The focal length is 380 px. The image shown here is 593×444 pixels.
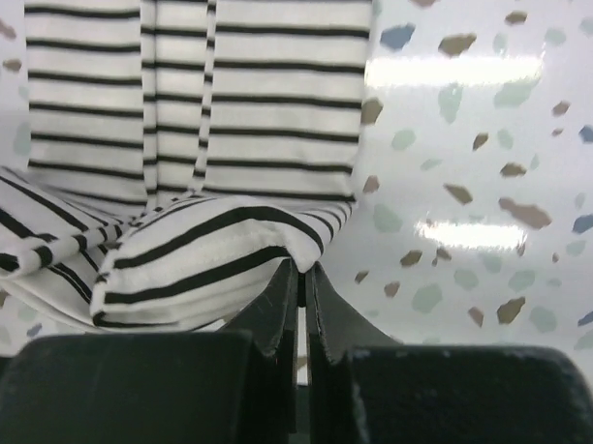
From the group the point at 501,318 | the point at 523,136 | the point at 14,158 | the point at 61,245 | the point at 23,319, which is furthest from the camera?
the point at 23,319

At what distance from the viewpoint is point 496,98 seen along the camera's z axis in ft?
0.671

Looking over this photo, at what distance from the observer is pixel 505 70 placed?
0.659ft

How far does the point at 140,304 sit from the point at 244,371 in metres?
0.123

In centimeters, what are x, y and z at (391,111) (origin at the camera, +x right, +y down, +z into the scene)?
(5.4, -6.3, 21.5)

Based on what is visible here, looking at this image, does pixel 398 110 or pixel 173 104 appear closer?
pixel 398 110

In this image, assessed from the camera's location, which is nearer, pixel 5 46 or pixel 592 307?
pixel 592 307

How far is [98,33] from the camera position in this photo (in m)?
0.233

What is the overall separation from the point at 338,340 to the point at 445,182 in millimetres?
170

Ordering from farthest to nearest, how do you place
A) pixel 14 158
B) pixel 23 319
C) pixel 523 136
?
pixel 23 319
pixel 14 158
pixel 523 136

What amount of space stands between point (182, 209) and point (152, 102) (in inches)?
4.36

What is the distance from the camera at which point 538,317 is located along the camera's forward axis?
0.224 metres

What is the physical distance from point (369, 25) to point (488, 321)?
188mm

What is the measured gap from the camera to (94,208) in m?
0.253

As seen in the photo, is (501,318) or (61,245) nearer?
(61,245)

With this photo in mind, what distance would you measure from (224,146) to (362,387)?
218 millimetres

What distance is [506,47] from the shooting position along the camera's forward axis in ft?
0.652

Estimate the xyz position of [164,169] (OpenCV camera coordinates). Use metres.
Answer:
(-0.084, -0.033, 0.244)

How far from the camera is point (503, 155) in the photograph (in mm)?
210

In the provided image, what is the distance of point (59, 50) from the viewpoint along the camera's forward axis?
0.784ft

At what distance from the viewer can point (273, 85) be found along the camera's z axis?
22.2cm

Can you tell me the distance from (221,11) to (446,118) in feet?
0.465

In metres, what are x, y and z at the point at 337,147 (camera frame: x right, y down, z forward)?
(0.024, -0.044, 0.224)
